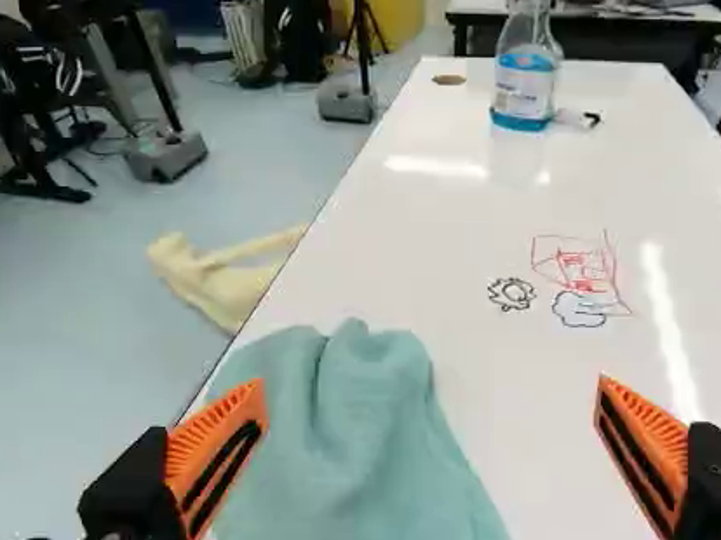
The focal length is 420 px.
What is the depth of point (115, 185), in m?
2.177
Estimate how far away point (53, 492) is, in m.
1.015
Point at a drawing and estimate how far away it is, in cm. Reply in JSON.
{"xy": [511, 293], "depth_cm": 42.9}
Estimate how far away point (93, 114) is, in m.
2.962
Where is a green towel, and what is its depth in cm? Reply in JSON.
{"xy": [361, 528], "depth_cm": 24.4}
